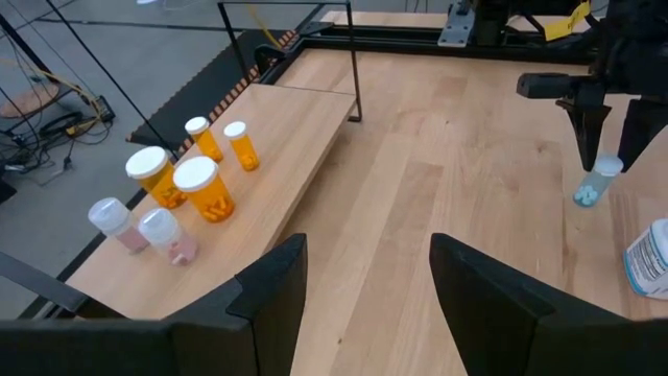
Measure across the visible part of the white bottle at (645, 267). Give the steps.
Actual size ≈ 5.8 cm
Edges: (645, 231), (645, 295)
Apparent size = 295 - 231 = 64 px
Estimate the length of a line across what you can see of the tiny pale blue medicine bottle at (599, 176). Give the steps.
Actual size ≈ 6.5 cm
Edges: (578, 204), (615, 156)
Apparent size = sqrt((615 - 578)^2 + (204 - 156)^2) = 61 px
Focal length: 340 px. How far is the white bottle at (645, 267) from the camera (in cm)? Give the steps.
Distance from the camera = focal length * actual size / apparent size = 340 * 5.8 / 64 = 30.8 cm
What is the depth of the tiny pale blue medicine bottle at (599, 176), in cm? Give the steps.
Distance from the camera = focal length * actual size / apparent size = 340 * 6.5 / 61 = 36.2 cm
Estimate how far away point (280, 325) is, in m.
0.074
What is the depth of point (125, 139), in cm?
211.0
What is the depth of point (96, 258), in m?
0.378
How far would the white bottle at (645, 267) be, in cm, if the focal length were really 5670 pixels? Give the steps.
Distance from the camera = focal length * actual size / apparent size = 5670 * 5.8 / 64 = 513.8 cm
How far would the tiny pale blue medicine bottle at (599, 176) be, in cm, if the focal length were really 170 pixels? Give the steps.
Distance from the camera = focal length * actual size / apparent size = 170 * 6.5 / 61 = 18.1 cm
